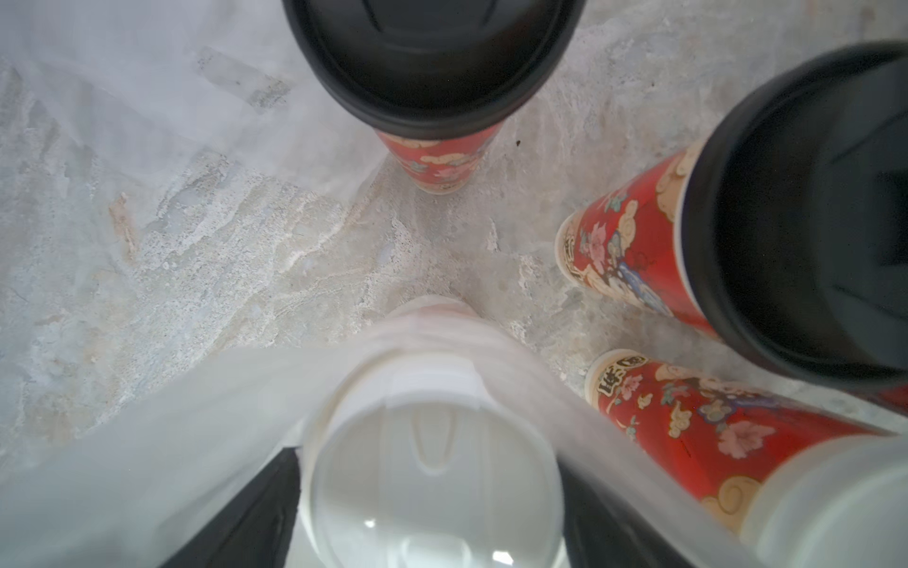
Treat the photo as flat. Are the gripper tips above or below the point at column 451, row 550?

above

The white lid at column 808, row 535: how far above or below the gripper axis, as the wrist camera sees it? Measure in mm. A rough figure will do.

16 millimeters down

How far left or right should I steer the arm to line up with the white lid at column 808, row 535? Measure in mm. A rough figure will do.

110 millimeters to the right

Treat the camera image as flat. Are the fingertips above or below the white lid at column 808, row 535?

above

